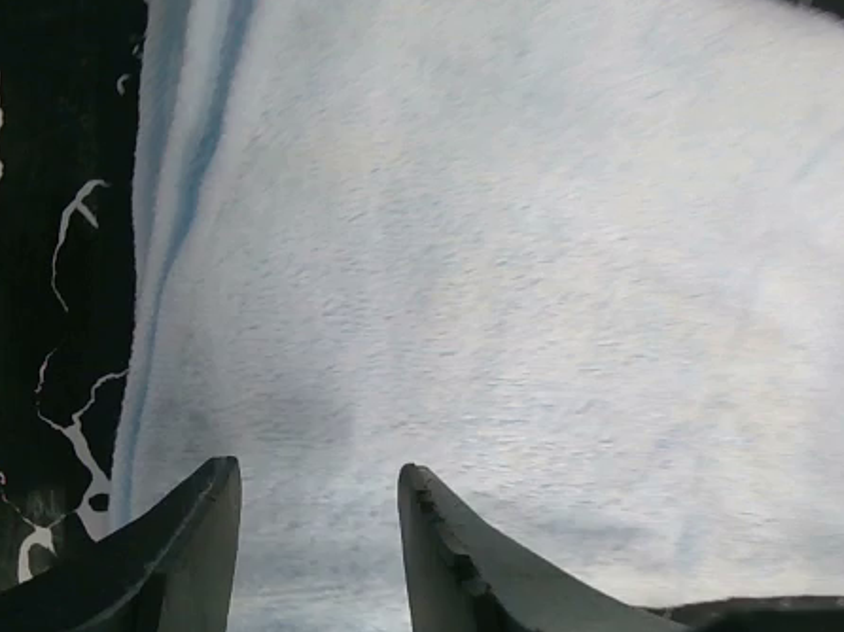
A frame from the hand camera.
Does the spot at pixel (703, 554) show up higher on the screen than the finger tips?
No.
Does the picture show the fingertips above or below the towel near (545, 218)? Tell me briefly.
In the picture, the fingertips are below the towel near (545, 218).
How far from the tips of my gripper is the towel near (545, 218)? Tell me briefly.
95 millimetres in a straight line.
